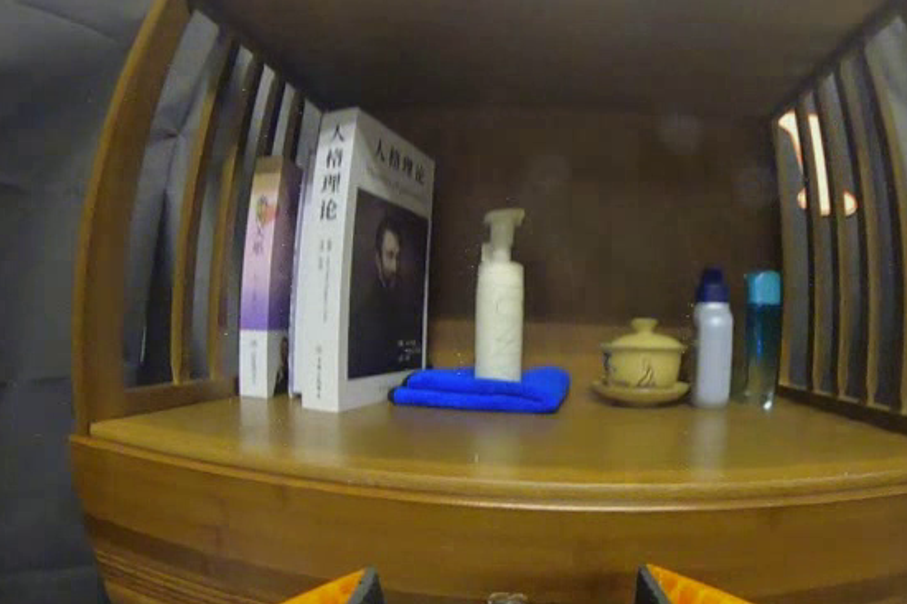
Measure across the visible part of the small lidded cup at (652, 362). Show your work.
Actual size ~ 7.2 cm
Opposite edges: (602, 362), (683, 362)
Apparent size = 683 - 602 = 81 px
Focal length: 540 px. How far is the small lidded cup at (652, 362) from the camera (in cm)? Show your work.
Distance from the camera = focal length * actual size / apparent size = 540 * 7.2 / 81 = 48.0 cm
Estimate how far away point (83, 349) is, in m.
0.254
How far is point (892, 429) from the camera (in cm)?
31.2
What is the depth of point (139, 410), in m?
0.308
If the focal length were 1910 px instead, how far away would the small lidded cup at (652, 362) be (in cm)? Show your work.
Distance from the camera = focal length * actual size / apparent size = 1910 * 7.2 / 81 = 169.8 cm
